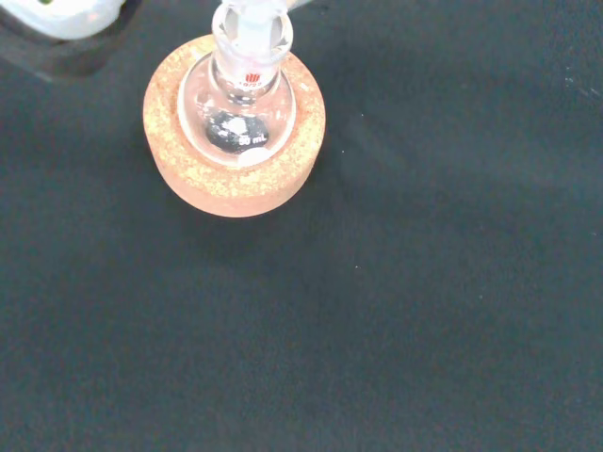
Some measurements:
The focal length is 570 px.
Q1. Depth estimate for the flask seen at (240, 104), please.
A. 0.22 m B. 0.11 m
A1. A. 0.22 m

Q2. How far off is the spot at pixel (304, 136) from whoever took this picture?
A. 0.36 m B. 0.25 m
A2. B. 0.25 m

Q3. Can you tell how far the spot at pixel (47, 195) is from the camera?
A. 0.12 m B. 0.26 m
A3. B. 0.26 m

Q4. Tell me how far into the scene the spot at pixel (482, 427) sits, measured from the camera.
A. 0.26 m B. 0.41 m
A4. A. 0.26 m

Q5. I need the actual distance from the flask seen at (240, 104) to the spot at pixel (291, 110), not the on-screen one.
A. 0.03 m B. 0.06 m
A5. A. 0.03 m

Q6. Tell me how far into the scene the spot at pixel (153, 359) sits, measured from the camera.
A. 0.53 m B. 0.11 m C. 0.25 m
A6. C. 0.25 m

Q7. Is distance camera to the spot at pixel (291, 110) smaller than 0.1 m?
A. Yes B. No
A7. B. No

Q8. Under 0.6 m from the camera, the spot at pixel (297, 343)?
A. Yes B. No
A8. A. Yes

